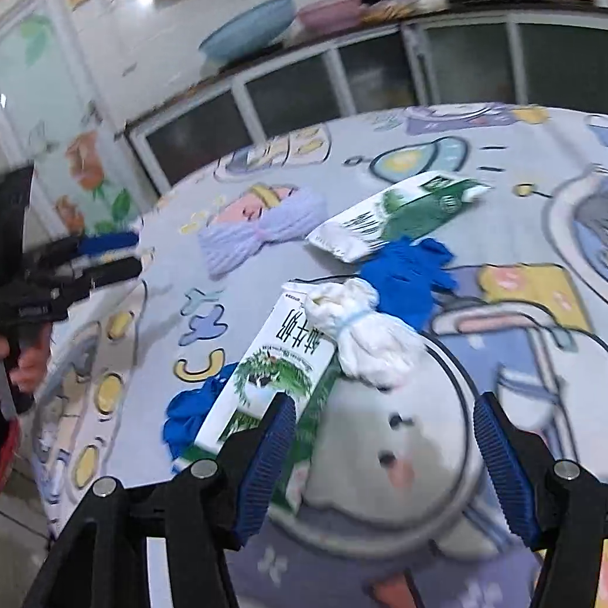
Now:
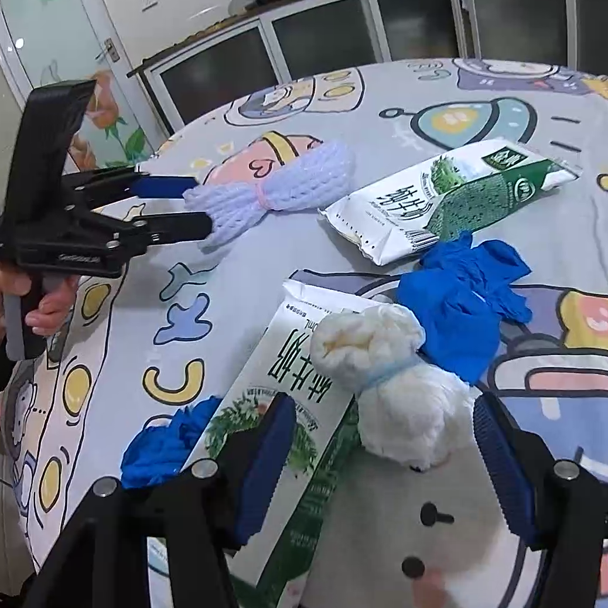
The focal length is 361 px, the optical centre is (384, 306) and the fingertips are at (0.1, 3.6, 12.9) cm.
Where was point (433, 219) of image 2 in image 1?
[384, 232]
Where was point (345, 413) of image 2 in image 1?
[331, 358]
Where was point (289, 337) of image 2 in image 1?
[288, 314]
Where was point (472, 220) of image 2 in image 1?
[413, 230]
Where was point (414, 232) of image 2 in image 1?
[371, 240]
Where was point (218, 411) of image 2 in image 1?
[239, 366]
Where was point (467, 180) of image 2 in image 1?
[406, 202]
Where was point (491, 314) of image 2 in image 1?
[424, 283]
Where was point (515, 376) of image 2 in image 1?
[447, 324]
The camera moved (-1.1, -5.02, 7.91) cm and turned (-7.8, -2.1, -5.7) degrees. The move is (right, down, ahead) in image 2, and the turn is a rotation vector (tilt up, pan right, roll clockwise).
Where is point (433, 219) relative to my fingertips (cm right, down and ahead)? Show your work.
In image 1: (384, 232)
Lens distortion: small
Corrected for the turn = (384, 232) rotated by (7.8, 2.1, 5.7) degrees = (408, 180)
Shift in y = 180 - 219 = -39 px
Pixels from centre = 180 - 306 = -126 px
Depth = (focal length * move down - pixels from centre * move ahead) / shift = (361 * (-5.02) - (-126) * 7.91) / (-39) = (-1812.22 - (-996.66)) / (-39) = -815.56 / (-39) = 20.9 cm
Right of the camera = (x - centre x) * depth / focal length = (433 - 384) * 20.9 / 361 = 2.8 cm
Down from the camera = (y - centre y) * depth / focal length = (219 - 306) * 20.9 / 361 = -5.0 cm
From the fingertips = (right, down, depth) - fingertips = (2.8, -5.0, 20.9) - (0.1, 3.6, 12.9) = (2.7, -8.6, 8.0) cm
Between the fingers? no
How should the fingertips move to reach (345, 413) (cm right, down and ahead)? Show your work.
In image 1: (331, 358)
Lens distortion: small
Corrected for the turn = (331, 358) rotated by (7.8, 2.1, 5.7) degrees = (342, 304)
Shift in y = 304 - 413 = -109 px
Pixels from centre = 304 - 306 = -2 px
Depth = (focal length * move down - pixels from centre * move ahead) / shift = (361 * (-5.02) - (-2) * 7.91) / (-109) = (-1812.22 - (-15.82)) / (-109) = -1796.4 / (-109) = 16.5 cm
Right of the camera = (x - centre x) * depth / focal length = (345 - 384) * 16.5 / 361 = -1.8 cm
Down from the camera = (y - centre y) * depth / focal length = (413 - 306) * 16.5 / 361 = 4.9 cm
From the fingertips = (right, down, depth) - fingertips = (-1.8, 4.9, 16.5) - (0.1, 3.6, 12.9) = (-1.9, 1.3, 3.6) cm
Between the fingers? no
